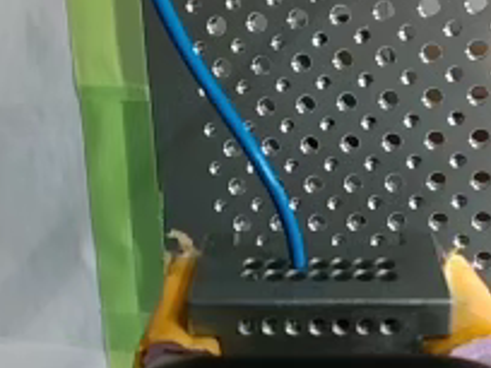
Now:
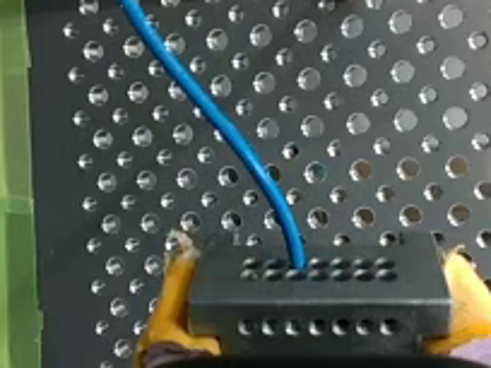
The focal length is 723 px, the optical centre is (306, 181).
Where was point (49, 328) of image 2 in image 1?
[169, 207]
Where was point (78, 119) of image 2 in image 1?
[190, 6]
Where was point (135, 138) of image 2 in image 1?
[249, 24]
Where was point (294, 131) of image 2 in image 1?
[411, 11]
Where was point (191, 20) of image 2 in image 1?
out of view
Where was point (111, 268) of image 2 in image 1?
[228, 149]
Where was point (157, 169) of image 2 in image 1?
[272, 54]
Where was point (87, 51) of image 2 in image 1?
out of view
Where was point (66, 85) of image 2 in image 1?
out of view
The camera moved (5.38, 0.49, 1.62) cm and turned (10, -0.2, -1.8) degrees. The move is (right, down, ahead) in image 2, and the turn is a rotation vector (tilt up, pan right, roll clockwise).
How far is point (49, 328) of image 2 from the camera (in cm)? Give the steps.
Same point in image 1: (169, 207)
Lens distortion: small
Corrected for the turn = (169, 207) rotated by (-10, 0.2, 1.8) degrees = (166, 331)
Parallax in x = 166 − 49 = 117 px
Pixels from centre = 166 − 306 = -140 px
Depth = (focal length × move right − pixels from centre × move ahead) / parallax = (723 × 5.38 − (-140) × 1.62) / 117 = (3889.74 − (-226.8)) / 117 = 4116.54 / 117 = 35.2 cm
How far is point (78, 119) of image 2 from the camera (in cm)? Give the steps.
Same point in image 1: (190, 6)
Lens distortion: small
Corrected for the turn = (190, 6) rotated by (-10, 0.2, 1.8) degrees = (199, 132)
Parallax in x = 199 − 78 = 121 px
Pixels from centre = 199 − 306 = -107 px
Depth = (focal length × move right − pixels from centre × move ahead) / parallax = (723 × 5.38 − (-107) × 1.62) / 121 = (3889.74 − (-173.34)) / 121 = 4063.08 / 121 = 33.6 cm
